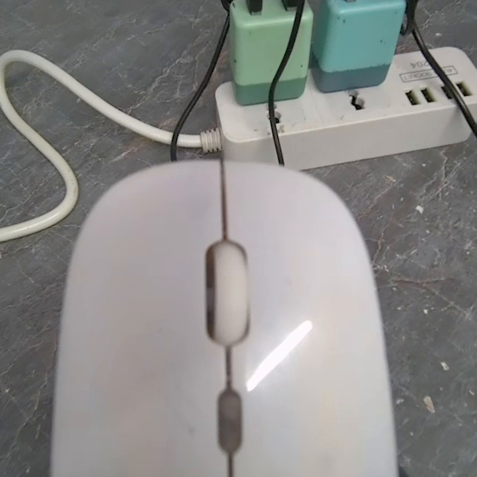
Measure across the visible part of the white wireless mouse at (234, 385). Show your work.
Physical size ≈ 5.5 cm
Edges: (55, 385), (388, 385)
Apparent size = 388 - 55 = 333 px
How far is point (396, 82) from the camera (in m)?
0.24
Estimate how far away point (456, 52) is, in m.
0.25
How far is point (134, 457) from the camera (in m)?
0.06
